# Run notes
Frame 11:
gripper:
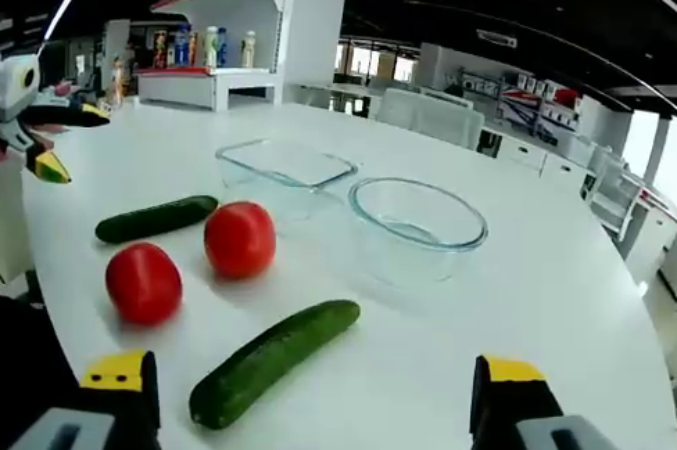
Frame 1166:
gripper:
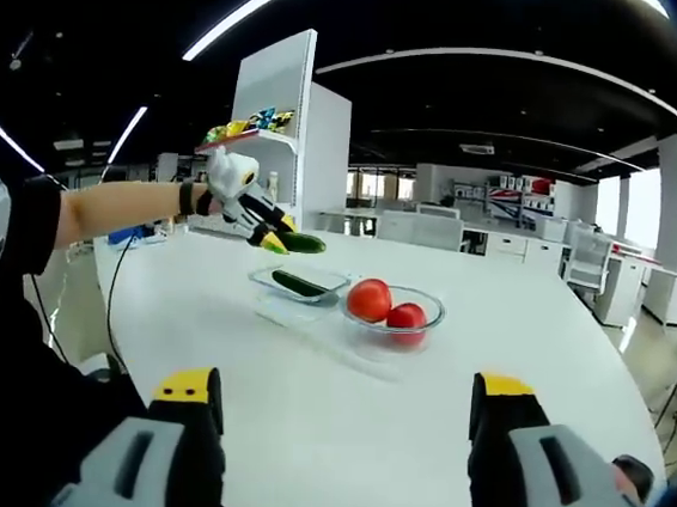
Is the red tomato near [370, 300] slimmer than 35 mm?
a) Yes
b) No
b) No

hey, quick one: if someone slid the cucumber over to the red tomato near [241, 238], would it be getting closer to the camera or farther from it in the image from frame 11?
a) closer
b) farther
b) farther

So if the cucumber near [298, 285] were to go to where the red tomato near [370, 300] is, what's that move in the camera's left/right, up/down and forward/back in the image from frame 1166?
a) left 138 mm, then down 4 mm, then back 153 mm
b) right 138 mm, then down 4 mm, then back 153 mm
b) right 138 mm, then down 4 mm, then back 153 mm

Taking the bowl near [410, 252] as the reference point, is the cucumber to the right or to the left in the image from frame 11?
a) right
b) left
b) left

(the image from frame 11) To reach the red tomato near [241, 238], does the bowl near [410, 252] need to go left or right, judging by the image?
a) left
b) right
a) left

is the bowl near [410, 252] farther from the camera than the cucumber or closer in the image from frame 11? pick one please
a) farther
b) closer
a) farther

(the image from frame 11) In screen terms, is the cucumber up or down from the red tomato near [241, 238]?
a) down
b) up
a) down

